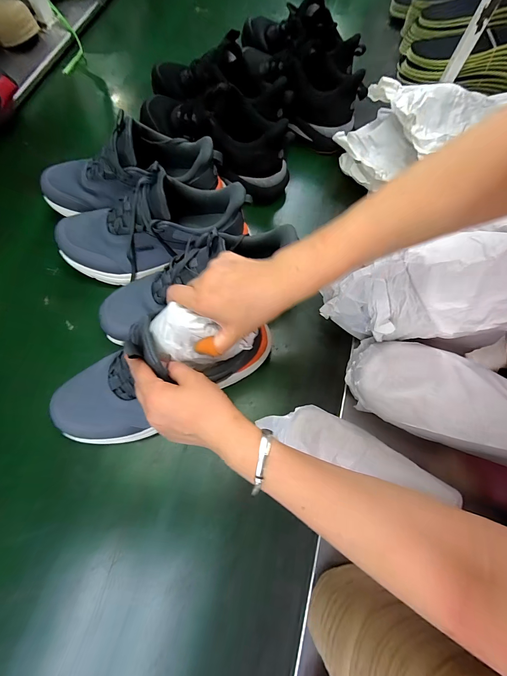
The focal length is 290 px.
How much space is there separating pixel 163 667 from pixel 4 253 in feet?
2.33

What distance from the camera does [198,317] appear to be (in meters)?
0.29

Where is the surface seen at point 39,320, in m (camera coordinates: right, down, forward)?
(-0.442, -0.036, 0.592)

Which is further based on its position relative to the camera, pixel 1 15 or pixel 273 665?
pixel 1 15

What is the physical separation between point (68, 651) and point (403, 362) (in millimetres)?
499

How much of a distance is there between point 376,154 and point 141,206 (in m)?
0.46

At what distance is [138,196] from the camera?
0.40 meters

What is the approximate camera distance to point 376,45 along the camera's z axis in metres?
0.73

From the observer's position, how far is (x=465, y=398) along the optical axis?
0.30 metres

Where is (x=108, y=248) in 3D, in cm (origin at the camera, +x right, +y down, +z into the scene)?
(-22.4, -13.8, 44.1)

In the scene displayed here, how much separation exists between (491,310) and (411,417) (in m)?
0.15

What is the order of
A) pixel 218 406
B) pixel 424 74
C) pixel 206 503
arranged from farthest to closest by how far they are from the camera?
pixel 424 74, pixel 206 503, pixel 218 406

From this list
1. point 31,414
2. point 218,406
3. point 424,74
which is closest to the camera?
point 218,406

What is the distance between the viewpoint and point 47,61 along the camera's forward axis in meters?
0.66

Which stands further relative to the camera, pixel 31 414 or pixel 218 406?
pixel 31 414

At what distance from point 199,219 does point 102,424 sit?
1.159 feet

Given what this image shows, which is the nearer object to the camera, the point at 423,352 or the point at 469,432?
the point at 469,432

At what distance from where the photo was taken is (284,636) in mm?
346

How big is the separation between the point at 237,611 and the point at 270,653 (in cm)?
5.5

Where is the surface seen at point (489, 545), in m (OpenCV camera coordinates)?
(0.158, 0.139, 0.192)

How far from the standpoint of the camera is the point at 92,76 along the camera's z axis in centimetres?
69.4

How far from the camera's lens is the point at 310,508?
0.733 feet

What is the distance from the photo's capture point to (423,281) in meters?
0.34
